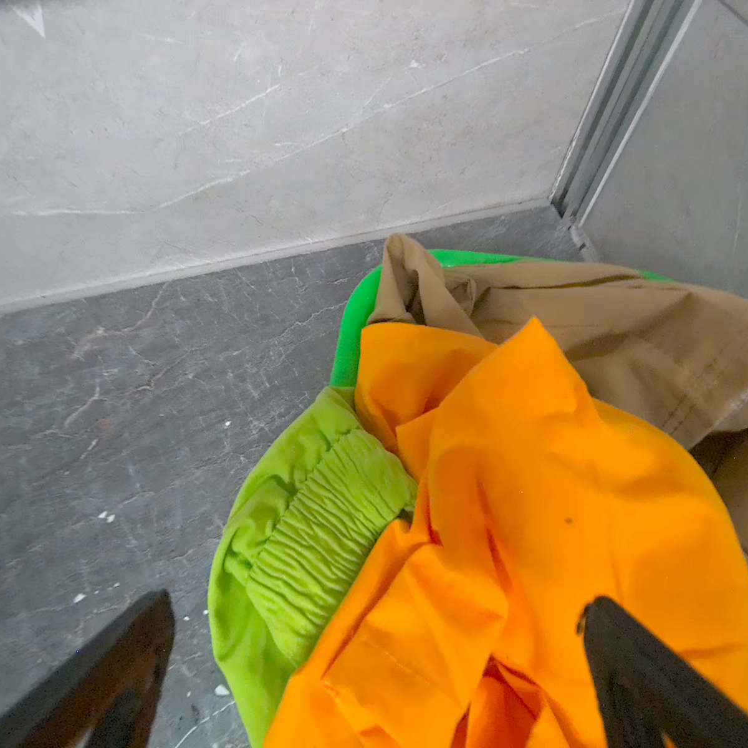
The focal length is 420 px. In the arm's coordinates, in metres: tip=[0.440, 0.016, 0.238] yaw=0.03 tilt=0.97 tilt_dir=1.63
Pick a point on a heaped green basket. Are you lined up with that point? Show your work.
Heaped green basket: at (361, 305)
Spot straight below the gripper: (382, 616)
Error right in the picture ≈ -0.015 m
Error up in the picture ≈ 0.179 m
Picture right, in the arm's axes = (cos(yaw), sin(yaw)) = (cos(0.03), sin(0.03)) = (1.000, 0.030)
Picture up, in the arm's axes = (-sin(yaw), cos(yaw)) = (-0.030, 1.000)
Move = error right * picture right + error up * picture up = -0.015 * (1.000, 0.030) + 0.179 * (-0.030, 1.000) = (-0.020, 0.179) m
New position = tip + move = (0.440, 0.016) + (-0.020, 0.179) = (0.420, 0.195) m
Distance to move = sqrt((-0.020)^2 + 0.179^2) = 0.180 m
Lined up (within 0.02 m)? 0.180 >= 0.02, so no
